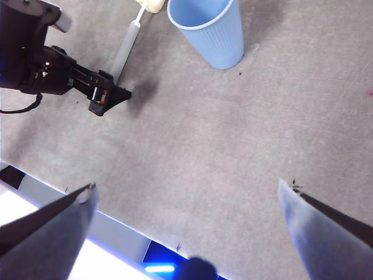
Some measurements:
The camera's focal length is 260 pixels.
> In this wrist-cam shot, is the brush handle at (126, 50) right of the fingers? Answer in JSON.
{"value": false}
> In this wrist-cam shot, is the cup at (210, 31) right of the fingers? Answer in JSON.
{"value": true}
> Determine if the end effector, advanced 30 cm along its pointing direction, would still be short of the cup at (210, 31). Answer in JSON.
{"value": false}
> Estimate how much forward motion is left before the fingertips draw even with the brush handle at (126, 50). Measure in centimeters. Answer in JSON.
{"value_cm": 36.9}
